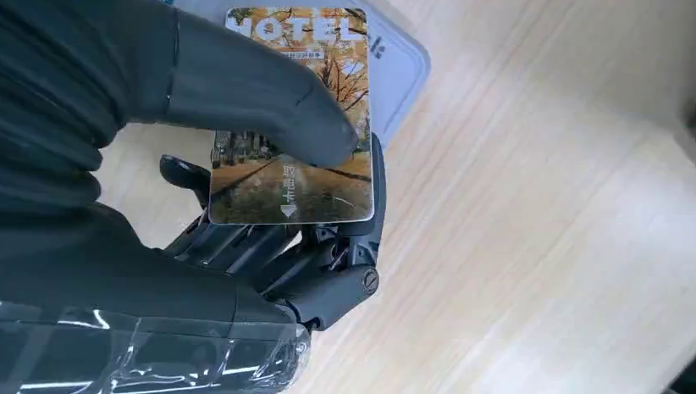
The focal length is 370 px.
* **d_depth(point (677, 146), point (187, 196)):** 2.9 in
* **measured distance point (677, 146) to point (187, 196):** 14.6 in
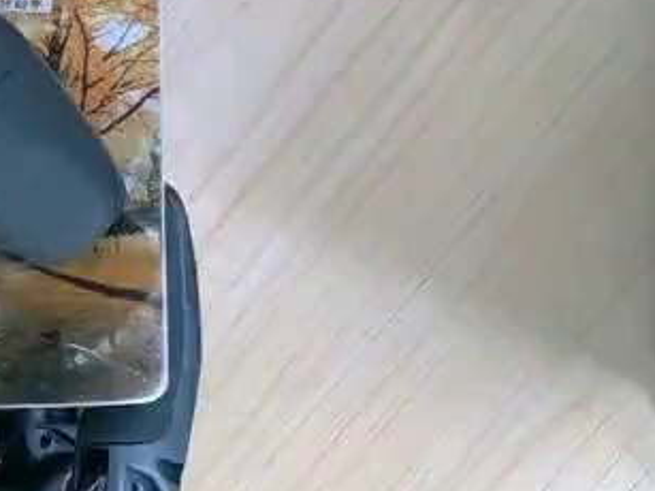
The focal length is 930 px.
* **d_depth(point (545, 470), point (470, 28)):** 1.9 in
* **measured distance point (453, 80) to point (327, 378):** 3.5 in
